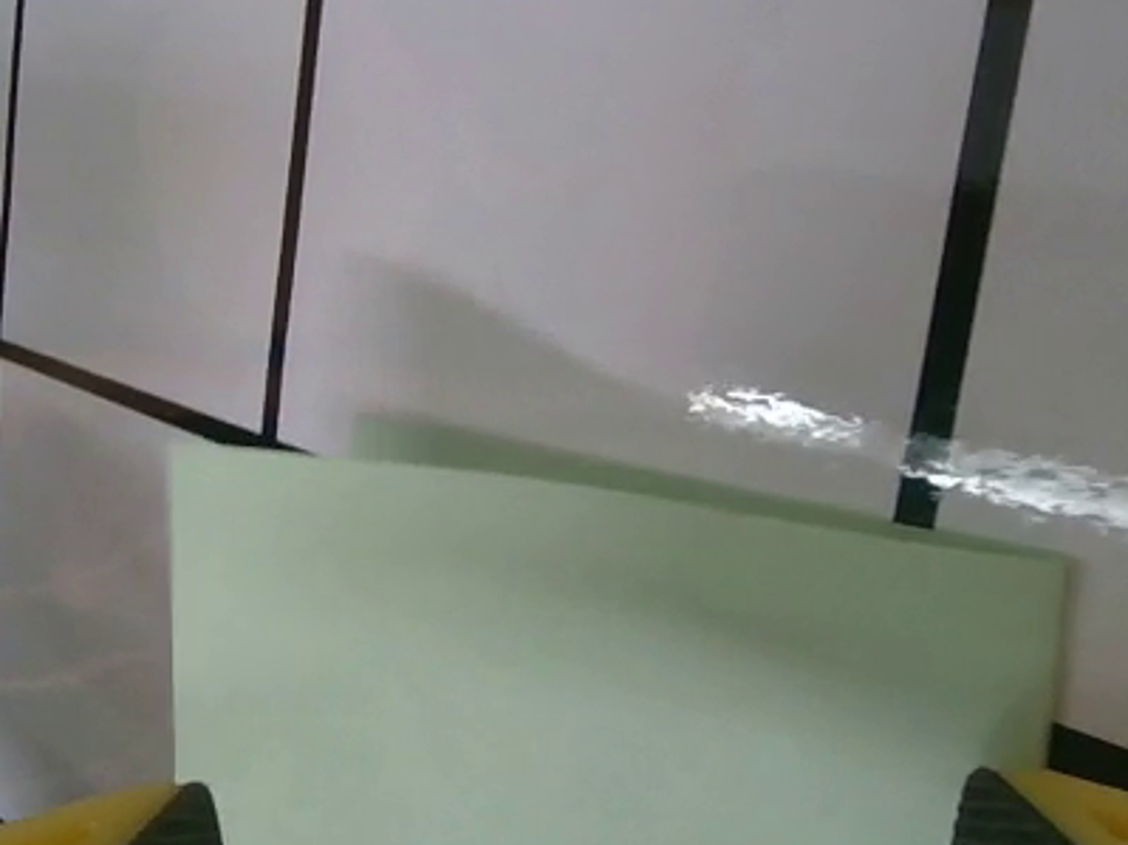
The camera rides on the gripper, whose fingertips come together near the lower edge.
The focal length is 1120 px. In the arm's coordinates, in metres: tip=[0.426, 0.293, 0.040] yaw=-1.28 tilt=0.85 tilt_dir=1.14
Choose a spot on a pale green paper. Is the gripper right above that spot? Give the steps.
Pale green paper: at (586, 772)
Where the gripper would land: (746, 777)
Error right in the image ≈ -0.021 m
Error up in the image ≈ -0.003 m
Image right, in the arm's axes = (cos(yaw), sin(yaw)) = (cos(-1.28), sin(-1.28)) = (0.287, -0.958)
Image up, in the arm's axes = (-sin(yaw), cos(yaw)) = (0.958, 0.287)
Move = error right · image right + error up · image up = -0.021 · (0.287, -0.958) + (-0.003) · (0.958, 0.287) = (-0.009, 0.019) m
New position = tip + move = (0.426, 0.293) + (-0.009, 0.019) = (0.417, 0.312) m
Distance to move = √((-0.009)² + 0.019²) = 0.021 m
Lined up (within 0.02 m)? 0.021 ≥ 0.02, so no
